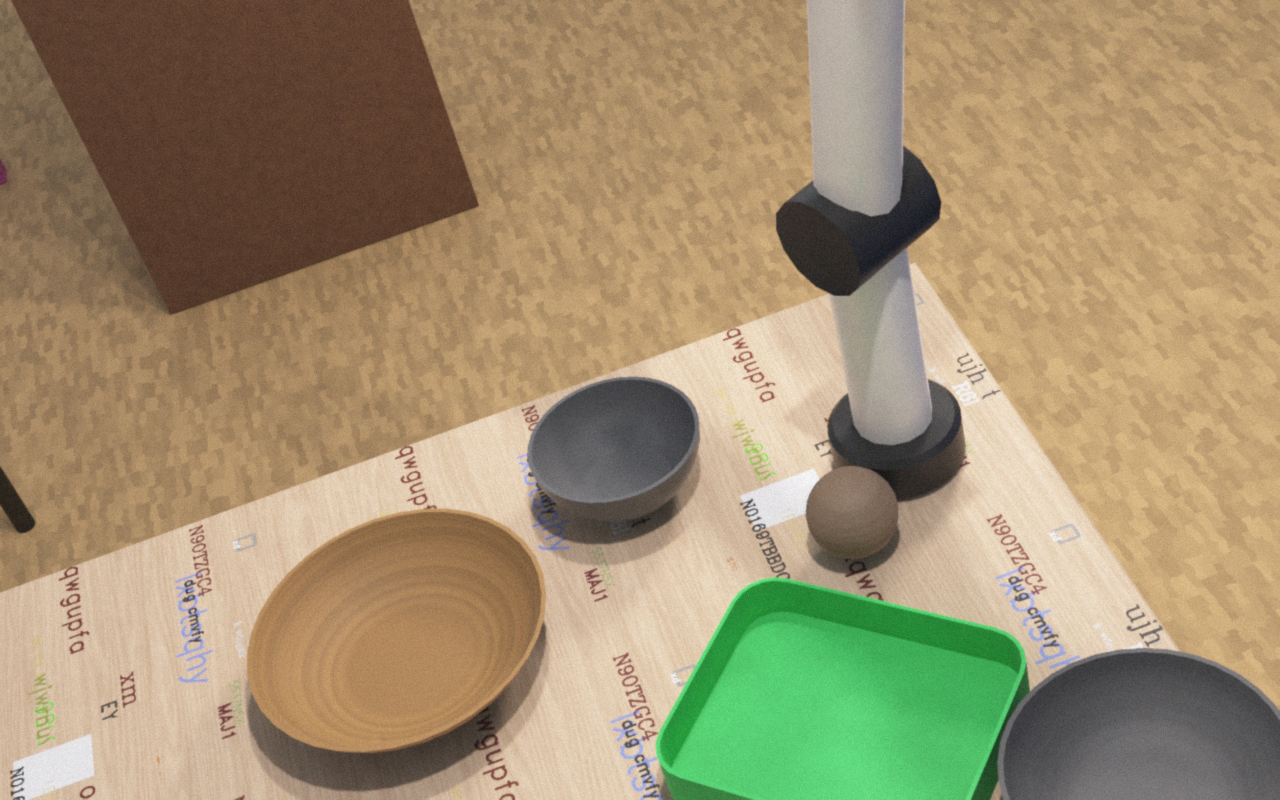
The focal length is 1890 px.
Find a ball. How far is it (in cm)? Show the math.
Pixel: (852, 512)
Opposite edges: (831, 471), (872, 553)
Size in the image = sqrt((872 - 831)^2 + (553 - 471)^2) = 92 px
Real size: about 5.5 cm
Depth = focal length * real size / size in the image = 1890 * 5.5 / 92 = 113.0 cm
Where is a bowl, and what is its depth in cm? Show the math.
Pixel: (396, 631)
Opposite edges: (257, 701), (537, 561)
Size in the image = sqrt((537 - 257)^2 + (701 - 561)^2) = 313 px
Real size: about 19.0 cm
Depth = focal length * real size / size in the image = 1890 * 19.0 / 313 = 114.7 cm
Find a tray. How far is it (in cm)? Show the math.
Pixel: (841, 702)
Opposite edges: (683, 688), (1029, 688)
Size in the image = 1029 - 683 = 346 px
Real size: about 19.6 cm
Depth = focal length * real size / size in the image = 1890 * 19.6 / 346 = 107.1 cm
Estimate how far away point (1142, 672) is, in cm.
103.8
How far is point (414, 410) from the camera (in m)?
2.620
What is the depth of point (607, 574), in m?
1.209
